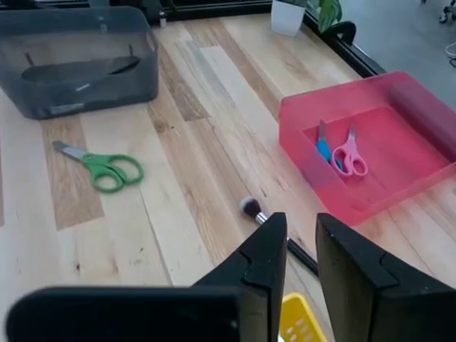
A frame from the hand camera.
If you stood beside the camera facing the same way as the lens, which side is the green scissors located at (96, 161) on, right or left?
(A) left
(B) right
(A)
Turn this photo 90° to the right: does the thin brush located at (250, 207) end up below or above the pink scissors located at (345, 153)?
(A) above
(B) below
(A)
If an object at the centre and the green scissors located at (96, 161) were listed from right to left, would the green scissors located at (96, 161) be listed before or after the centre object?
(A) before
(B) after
(B)
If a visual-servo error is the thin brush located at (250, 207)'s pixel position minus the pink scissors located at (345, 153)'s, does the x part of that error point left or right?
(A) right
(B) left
(B)
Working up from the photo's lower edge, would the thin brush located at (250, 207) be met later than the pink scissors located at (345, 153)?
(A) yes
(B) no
(B)
